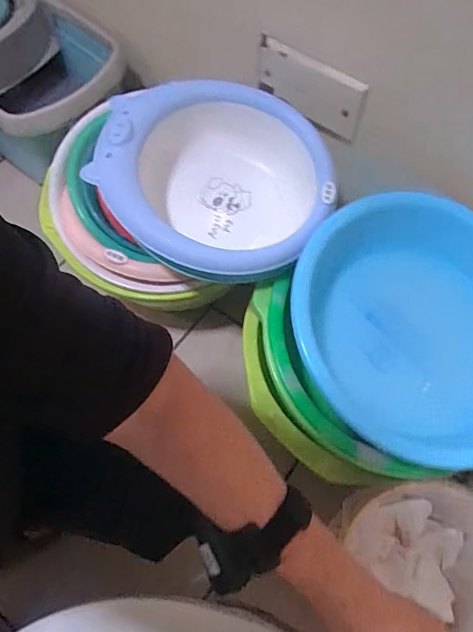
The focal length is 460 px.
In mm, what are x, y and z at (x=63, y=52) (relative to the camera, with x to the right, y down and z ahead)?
(-369, -561, 985)

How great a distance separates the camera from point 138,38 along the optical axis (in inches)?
36.59

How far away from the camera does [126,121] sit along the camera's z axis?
608mm

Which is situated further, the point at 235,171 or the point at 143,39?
the point at 143,39

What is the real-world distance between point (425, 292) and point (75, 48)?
0.837m

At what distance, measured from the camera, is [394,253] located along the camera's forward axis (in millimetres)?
611

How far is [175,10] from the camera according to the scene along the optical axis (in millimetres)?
790

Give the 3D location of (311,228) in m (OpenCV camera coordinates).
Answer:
(0.096, -0.111, 0.587)

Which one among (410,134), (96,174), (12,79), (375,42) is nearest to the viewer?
(375,42)

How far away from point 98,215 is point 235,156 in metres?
0.226

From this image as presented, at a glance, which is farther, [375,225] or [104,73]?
[104,73]

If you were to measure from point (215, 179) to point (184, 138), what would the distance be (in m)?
0.075

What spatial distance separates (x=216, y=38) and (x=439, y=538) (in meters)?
0.796

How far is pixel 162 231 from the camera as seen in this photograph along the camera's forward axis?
0.565 m

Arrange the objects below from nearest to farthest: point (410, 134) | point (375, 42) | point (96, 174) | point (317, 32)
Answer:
point (375, 42) < point (317, 32) < point (96, 174) < point (410, 134)

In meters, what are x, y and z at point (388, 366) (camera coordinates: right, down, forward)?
(0.214, 0.071, 0.650)

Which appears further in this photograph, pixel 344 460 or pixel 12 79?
pixel 12 79

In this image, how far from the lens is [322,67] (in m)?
0.626

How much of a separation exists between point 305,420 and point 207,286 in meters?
0.253

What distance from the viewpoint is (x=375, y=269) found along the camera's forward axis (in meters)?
0.621

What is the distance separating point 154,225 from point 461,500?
1.641 ft

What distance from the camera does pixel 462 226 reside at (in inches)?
22.68

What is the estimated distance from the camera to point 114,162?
58.0 centimetres
